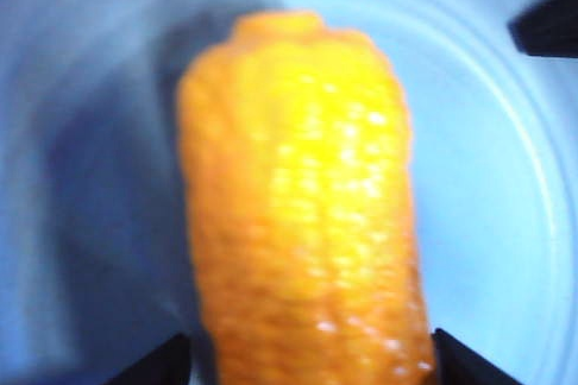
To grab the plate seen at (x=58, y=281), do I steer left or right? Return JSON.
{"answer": "left"}
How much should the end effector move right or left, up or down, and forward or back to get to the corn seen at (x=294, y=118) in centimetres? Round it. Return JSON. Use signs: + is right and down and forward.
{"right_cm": 0, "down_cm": -5, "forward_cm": -1}
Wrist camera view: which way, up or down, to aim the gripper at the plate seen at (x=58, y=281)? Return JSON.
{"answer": "up"}
